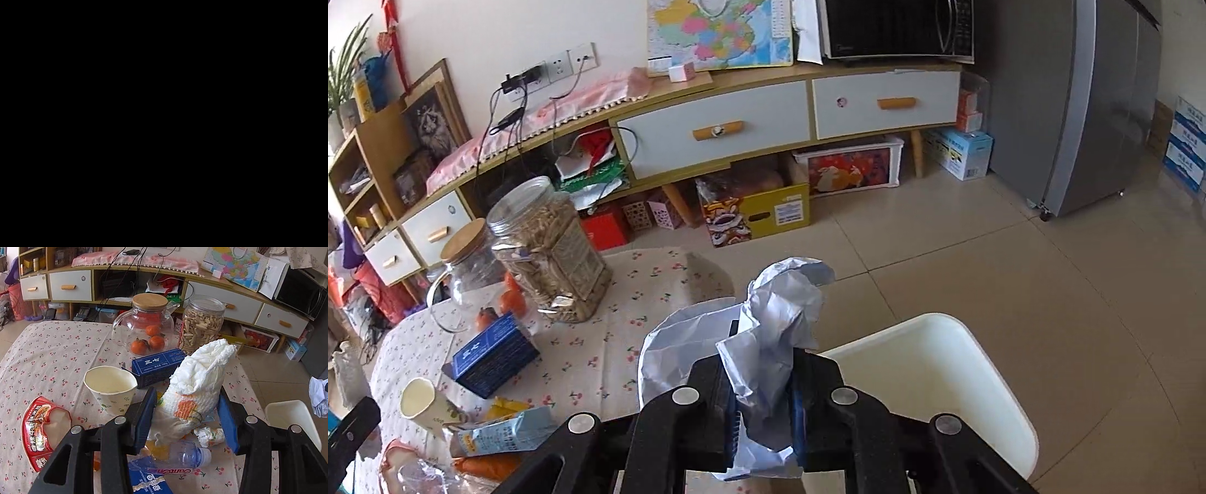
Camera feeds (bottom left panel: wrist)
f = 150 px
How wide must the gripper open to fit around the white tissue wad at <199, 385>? Approx. 3.8 centimeters.
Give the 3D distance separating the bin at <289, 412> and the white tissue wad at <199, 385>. Approx. 55.2 centimeters.
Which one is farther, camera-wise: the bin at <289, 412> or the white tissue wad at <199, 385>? The bin.
